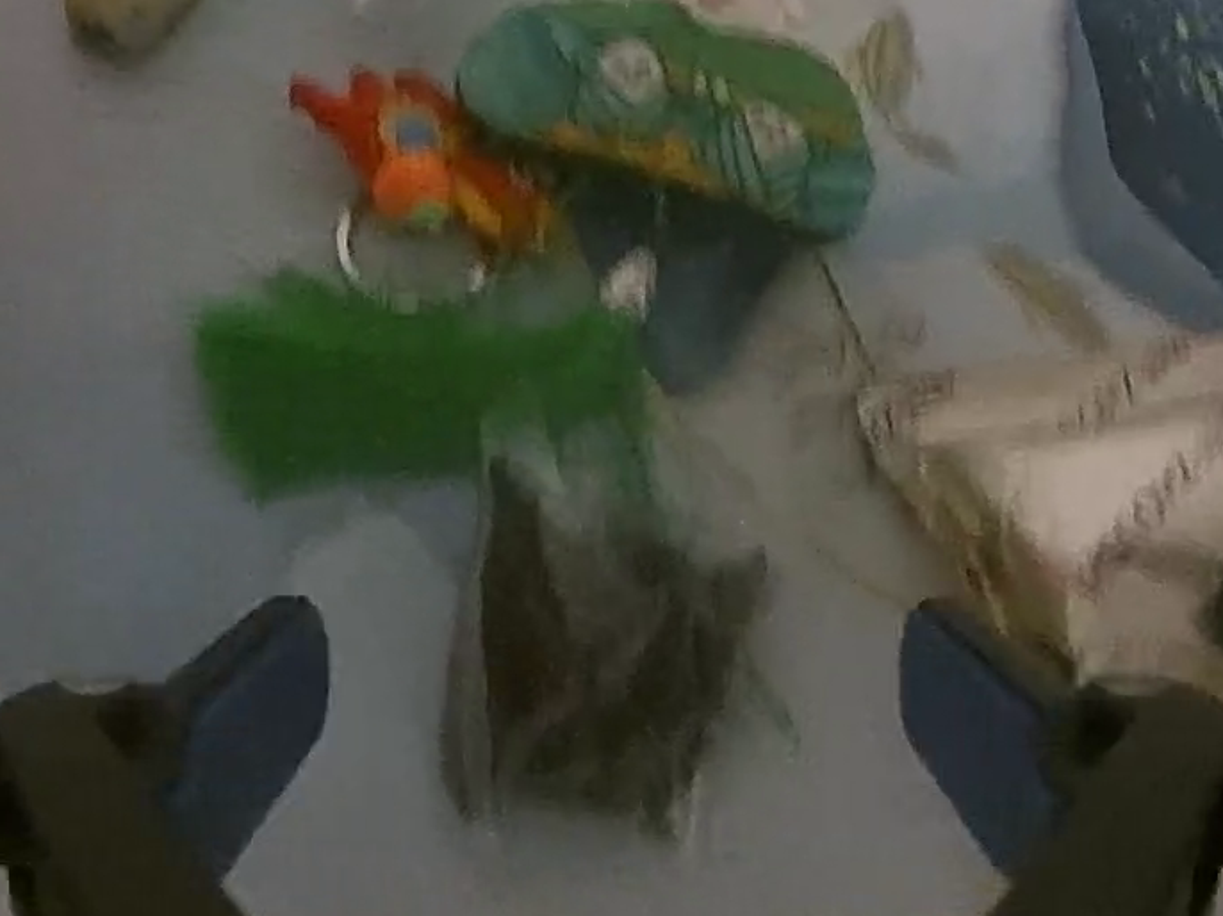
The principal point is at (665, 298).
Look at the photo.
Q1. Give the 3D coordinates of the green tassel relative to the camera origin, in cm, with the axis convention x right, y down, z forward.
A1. -3.7, 1.2, 22.4

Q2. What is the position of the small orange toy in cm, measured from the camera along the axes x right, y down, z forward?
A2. -3.6, -2.4, 23.7

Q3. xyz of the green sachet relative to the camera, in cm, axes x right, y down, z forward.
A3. 0.7, -3.6, 23.8

